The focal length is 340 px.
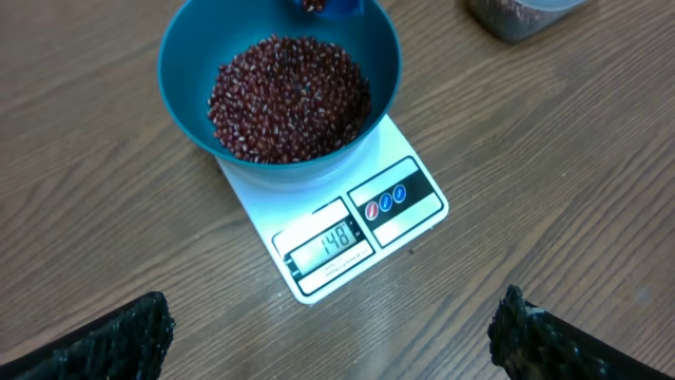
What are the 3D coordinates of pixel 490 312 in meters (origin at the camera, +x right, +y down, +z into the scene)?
(0.127, 0.102, 0.286)

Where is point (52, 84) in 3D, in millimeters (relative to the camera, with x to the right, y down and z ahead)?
(-288, -106, 340)

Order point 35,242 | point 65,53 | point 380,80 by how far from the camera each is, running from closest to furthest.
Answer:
point 380,80, point 35,242, point 65,53

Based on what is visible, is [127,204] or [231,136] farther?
[127,204]

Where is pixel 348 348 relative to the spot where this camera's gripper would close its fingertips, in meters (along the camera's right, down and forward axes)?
(0.008, 0.093, 0.178)

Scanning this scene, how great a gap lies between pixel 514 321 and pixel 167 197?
29.8 cm

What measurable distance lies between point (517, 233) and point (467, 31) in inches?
8.94

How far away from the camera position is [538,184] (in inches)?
12.71

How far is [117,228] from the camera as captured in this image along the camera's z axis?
297 millimetres

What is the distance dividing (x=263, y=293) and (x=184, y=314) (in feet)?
0.214

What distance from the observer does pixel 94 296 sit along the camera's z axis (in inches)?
10.99

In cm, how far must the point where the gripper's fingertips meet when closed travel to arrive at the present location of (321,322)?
19.8

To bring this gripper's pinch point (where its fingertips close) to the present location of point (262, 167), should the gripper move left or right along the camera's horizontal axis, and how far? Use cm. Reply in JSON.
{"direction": "left", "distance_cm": 4.6}

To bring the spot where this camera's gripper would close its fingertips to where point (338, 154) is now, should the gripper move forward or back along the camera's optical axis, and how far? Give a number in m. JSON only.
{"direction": "forward", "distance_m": 0.120}

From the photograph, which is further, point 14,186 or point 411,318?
point 14,186

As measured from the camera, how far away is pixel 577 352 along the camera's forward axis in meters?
0.066

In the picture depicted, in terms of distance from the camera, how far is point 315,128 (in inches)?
10.74

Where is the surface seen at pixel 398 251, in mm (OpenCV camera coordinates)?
(51, 53, 298)

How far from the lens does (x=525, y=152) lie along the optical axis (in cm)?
33.3

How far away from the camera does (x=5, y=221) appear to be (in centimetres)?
29.6

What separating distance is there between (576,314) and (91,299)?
0.405 metres

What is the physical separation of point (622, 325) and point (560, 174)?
0.453ft

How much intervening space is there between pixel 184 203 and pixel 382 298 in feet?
0.633

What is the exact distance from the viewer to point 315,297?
0.271 meters

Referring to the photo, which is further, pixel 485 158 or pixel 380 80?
pixel 485 158

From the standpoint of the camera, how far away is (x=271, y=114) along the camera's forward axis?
0.270 metres

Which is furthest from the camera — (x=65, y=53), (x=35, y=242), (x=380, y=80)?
(x=65, y=53)
